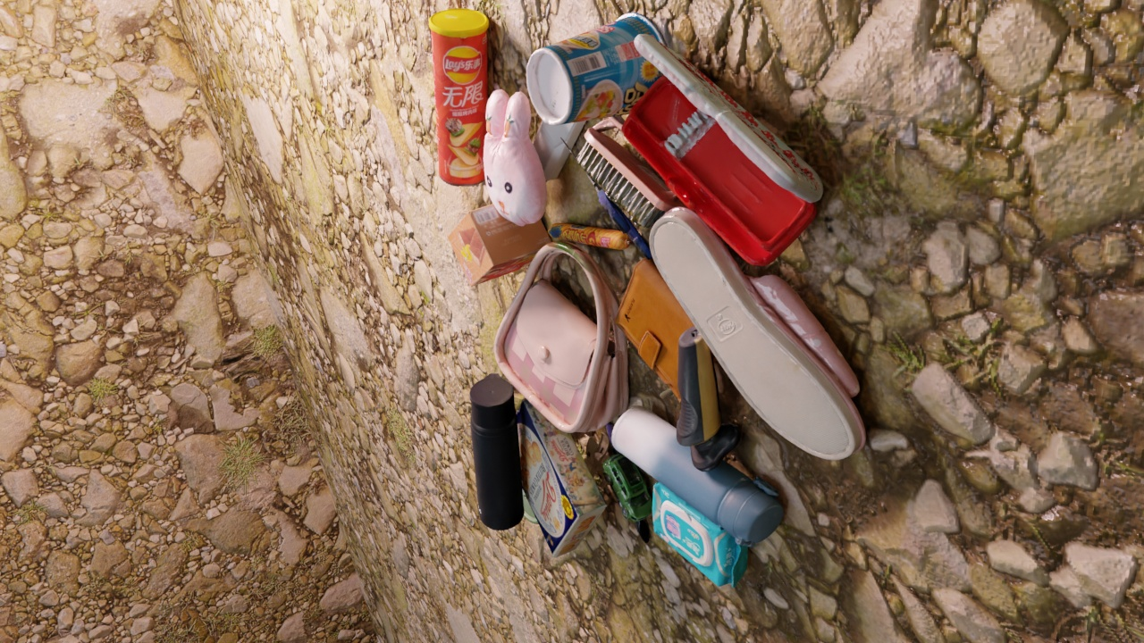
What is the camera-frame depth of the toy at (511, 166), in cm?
97.0
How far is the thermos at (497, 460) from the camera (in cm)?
116.3
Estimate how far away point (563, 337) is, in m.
0.986
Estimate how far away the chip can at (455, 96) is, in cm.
105.0
